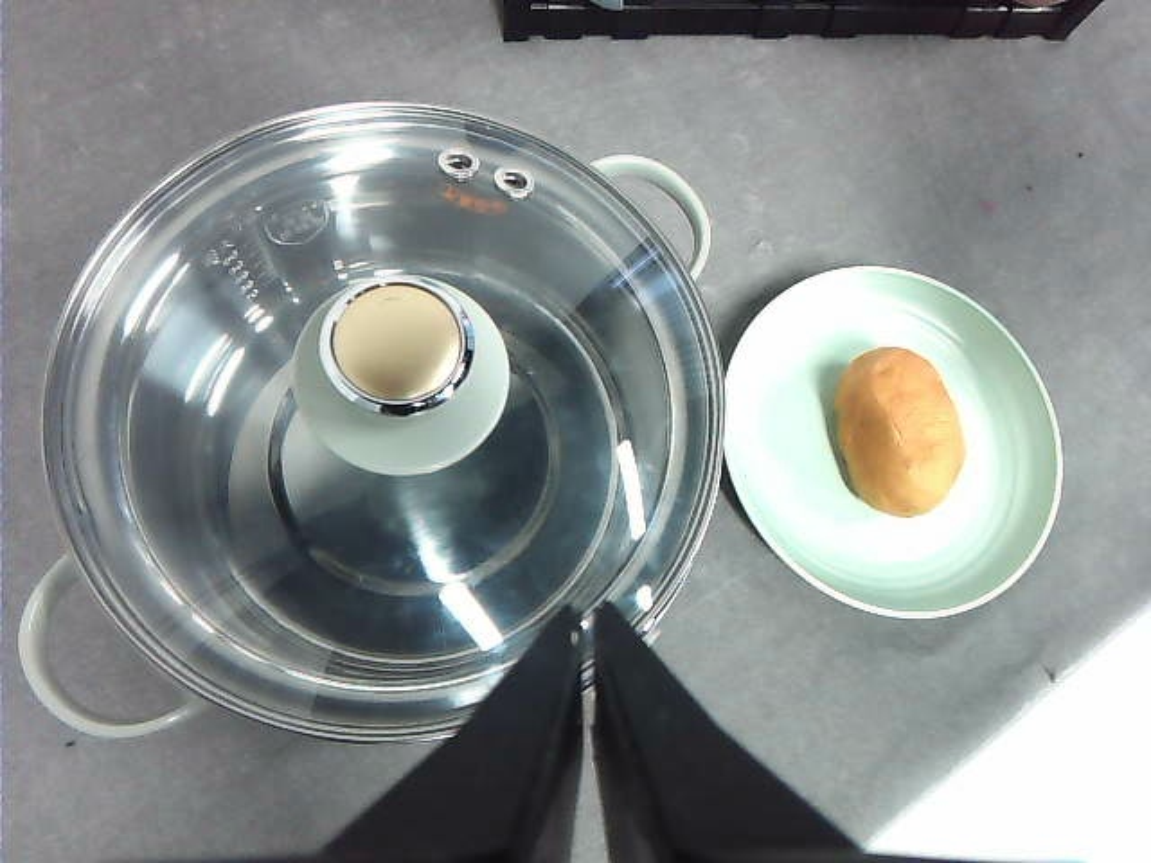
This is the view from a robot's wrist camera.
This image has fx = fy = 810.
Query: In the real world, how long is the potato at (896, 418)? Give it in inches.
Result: 3.6 inches
